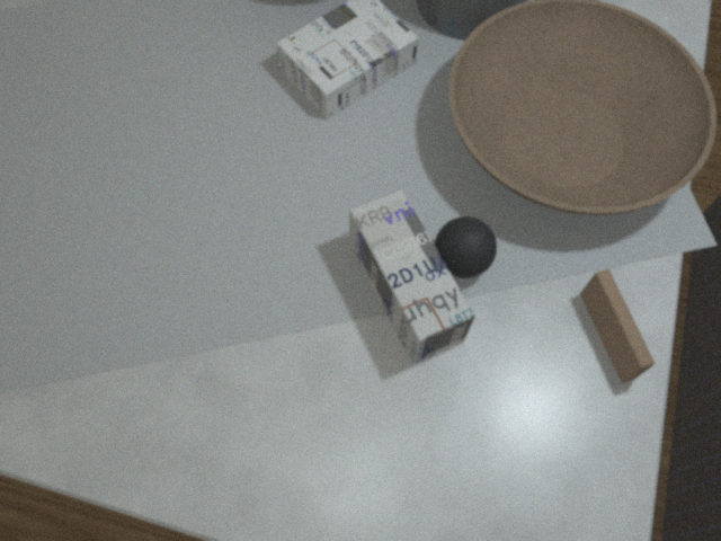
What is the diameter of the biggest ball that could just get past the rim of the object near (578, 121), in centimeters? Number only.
16.8
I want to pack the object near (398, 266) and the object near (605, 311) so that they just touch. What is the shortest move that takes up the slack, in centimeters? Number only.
8.4
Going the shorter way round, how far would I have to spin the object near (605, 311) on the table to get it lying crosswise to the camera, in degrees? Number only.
73
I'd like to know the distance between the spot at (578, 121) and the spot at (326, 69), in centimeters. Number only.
18.6
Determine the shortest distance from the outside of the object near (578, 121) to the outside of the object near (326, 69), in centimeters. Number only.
4.1
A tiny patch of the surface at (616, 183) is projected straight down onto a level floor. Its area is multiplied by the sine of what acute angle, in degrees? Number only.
53
